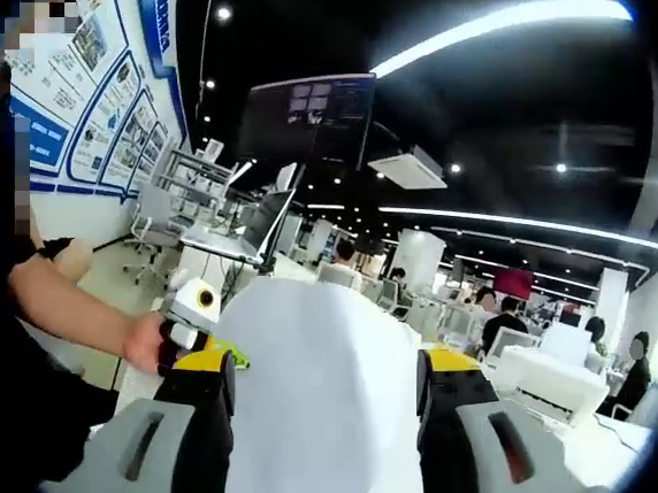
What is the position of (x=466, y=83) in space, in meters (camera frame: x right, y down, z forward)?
(1.324, -1.551, 1.647)

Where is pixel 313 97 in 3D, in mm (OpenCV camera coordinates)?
(-54, -535, 749)

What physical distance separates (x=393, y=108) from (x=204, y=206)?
4.037m

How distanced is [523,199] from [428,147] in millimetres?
1782

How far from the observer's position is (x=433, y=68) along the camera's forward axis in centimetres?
167.5

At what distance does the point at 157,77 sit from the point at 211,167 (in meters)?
2.639

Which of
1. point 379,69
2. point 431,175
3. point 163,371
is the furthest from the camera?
point 431,175

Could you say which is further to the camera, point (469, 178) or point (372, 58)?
point (469, 178)

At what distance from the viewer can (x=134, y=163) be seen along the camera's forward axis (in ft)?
7.518

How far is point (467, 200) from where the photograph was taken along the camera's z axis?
375.3 centimetres

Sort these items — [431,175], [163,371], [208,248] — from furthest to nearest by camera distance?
[431,175]
[208,248]
[163,371]

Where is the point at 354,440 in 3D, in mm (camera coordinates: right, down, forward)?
(20, 143, 136)

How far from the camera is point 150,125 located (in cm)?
225.0

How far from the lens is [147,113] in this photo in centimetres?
196.3

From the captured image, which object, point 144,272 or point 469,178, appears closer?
point 144,272

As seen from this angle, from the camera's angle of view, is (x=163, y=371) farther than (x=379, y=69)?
No

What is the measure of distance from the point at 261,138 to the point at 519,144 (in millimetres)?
2783

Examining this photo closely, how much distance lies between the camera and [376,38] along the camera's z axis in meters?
1.572

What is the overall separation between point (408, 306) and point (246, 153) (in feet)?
10.954

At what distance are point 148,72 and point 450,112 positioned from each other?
321.7 cm

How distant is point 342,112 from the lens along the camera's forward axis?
2.315ft

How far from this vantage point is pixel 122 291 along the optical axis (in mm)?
1554

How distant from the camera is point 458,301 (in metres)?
2.940
